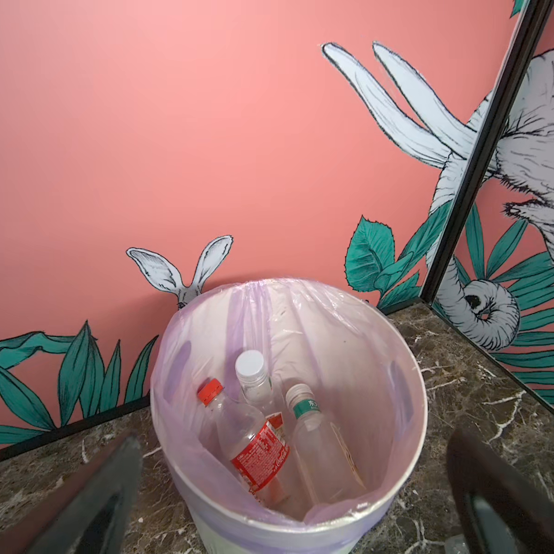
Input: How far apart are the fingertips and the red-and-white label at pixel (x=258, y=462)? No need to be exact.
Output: 32cm
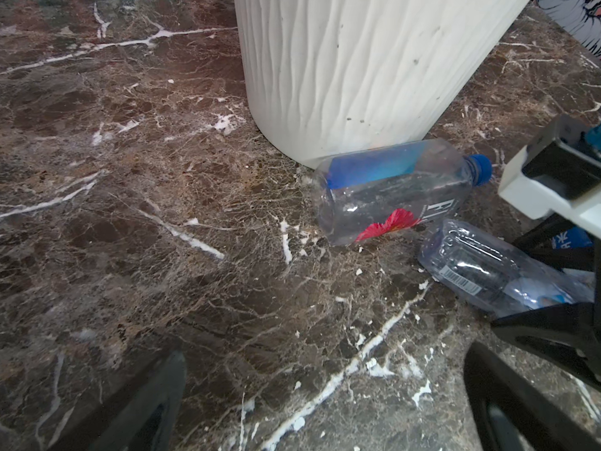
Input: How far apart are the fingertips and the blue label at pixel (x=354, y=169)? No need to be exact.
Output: 16cm
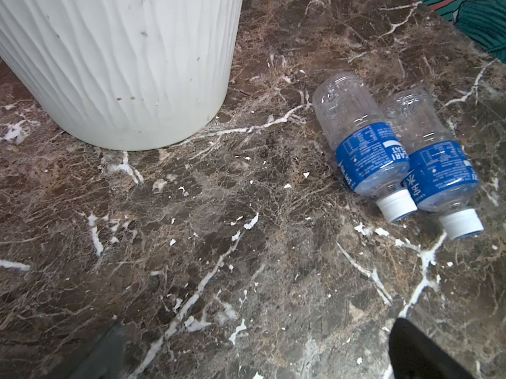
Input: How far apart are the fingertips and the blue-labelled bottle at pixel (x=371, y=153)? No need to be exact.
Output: 22cm
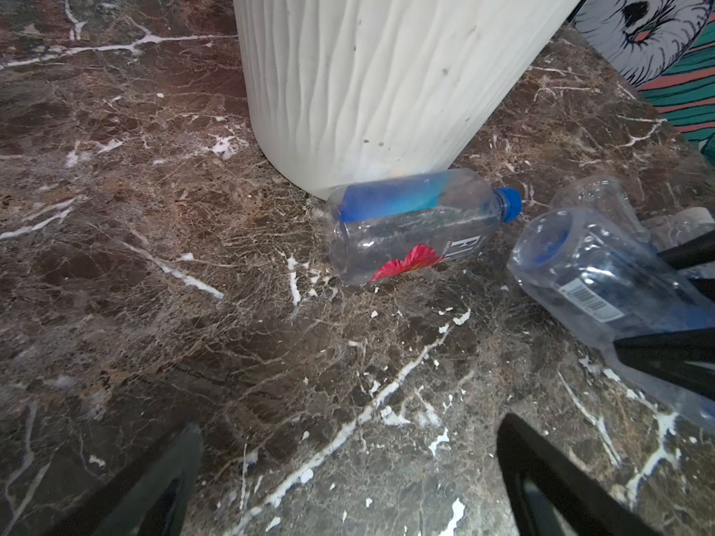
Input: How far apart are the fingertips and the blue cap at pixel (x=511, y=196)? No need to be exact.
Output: 25cm
